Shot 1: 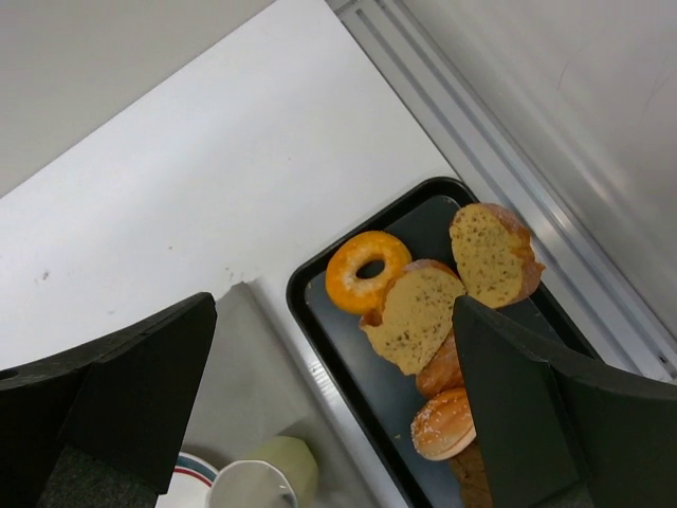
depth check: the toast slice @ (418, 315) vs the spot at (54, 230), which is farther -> The spot at (54, 230).
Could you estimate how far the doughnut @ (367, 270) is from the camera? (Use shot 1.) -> About 47.5 cm.
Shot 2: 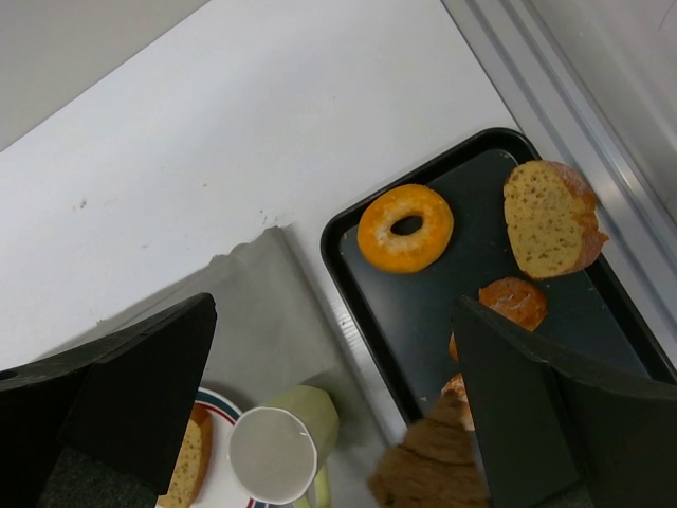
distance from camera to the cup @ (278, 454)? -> About 35.9 cm.
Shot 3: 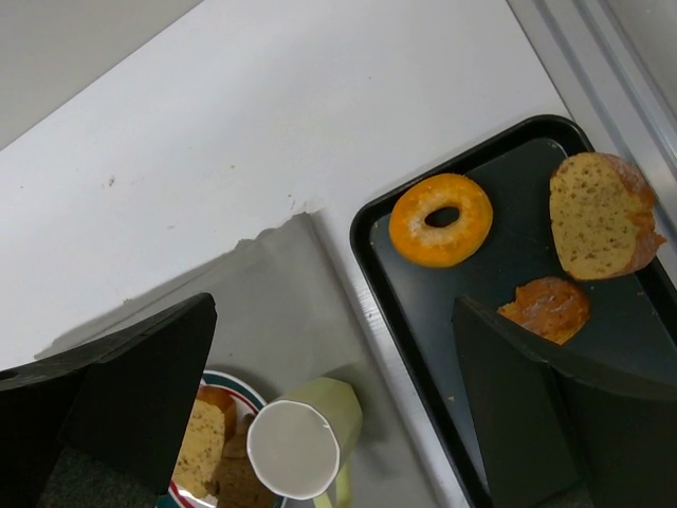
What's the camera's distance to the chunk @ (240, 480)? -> About 42.5 cm.
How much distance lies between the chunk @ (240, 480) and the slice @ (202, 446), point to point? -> About 6.7 cm.
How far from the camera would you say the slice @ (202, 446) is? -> About 46.3 cm.
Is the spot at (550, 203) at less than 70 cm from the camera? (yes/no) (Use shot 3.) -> Yes.
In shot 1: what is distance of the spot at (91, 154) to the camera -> About 58.3 cm.
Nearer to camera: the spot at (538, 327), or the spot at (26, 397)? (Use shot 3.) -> The spot at (26, 397).
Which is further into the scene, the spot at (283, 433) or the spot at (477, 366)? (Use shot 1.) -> The spot at (283, 433).
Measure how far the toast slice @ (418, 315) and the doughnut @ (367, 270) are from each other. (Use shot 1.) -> About 8.4 cm.
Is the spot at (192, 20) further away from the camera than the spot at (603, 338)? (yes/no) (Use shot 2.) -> Yes.
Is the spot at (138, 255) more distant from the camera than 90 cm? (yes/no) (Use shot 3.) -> No.
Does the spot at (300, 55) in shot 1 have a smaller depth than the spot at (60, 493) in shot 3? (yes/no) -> No.
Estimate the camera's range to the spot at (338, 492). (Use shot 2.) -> About 44.0 cm.
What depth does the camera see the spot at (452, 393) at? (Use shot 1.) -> About 40.7 cm.
